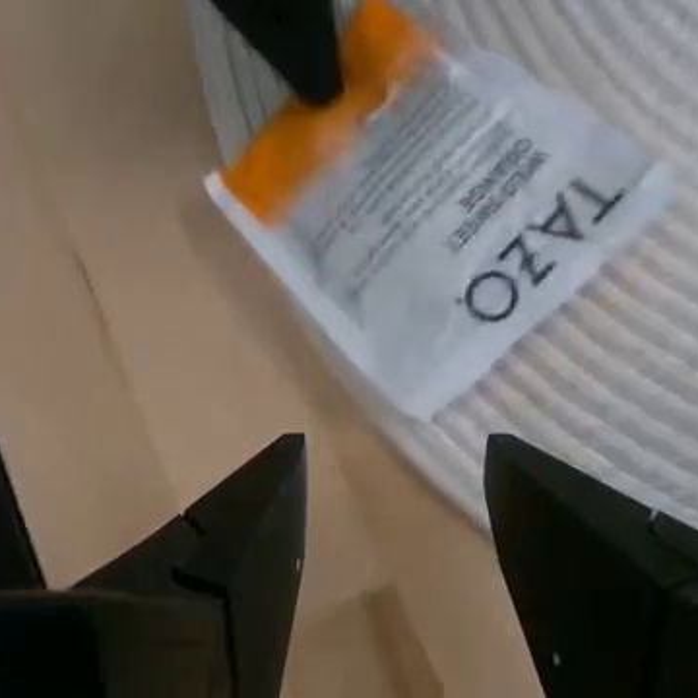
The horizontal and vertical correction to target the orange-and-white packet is 0.01 m right and 0.04 m up.
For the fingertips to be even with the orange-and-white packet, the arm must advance 0.04 m.
